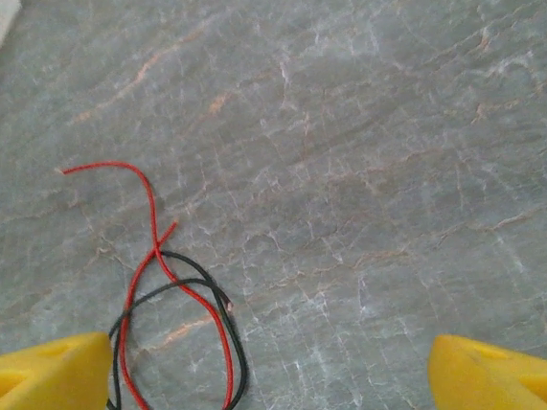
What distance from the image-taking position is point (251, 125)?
0.936 feet

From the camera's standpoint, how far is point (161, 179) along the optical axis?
0.302 meters

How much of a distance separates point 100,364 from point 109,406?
18.2cm

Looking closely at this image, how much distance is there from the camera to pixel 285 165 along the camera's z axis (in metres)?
0.259

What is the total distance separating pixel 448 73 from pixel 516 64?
0.036 meters

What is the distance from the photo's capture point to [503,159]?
20.3 cm

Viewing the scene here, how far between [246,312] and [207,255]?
0.051 metres

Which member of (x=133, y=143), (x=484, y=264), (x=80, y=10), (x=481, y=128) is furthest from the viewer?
(x=80, y=10)

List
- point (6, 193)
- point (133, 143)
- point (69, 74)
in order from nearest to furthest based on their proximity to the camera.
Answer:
point (133, 143) < point (6, 193) < point (69, 74)

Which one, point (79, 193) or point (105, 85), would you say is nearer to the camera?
point (79, 193)

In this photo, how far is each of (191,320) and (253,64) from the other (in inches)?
8.10

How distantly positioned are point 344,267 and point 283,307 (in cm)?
4.3

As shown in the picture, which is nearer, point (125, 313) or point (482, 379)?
point (482, 379)

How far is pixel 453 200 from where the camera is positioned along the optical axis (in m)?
0.206

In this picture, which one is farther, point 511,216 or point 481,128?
point 481,128

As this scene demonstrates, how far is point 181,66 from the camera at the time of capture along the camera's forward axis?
1.138 feet

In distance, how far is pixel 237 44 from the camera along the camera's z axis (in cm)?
32.7

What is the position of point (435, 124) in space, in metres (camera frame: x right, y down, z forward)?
(0.098, -0.049, 0.227)

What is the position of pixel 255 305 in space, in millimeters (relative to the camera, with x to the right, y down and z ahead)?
(-11, 62, 229)

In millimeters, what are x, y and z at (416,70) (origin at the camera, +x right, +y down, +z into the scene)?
(93, -88, 246)

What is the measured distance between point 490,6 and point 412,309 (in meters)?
0.201

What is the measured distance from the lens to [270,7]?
328 millimetres

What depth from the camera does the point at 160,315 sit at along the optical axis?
253 mm
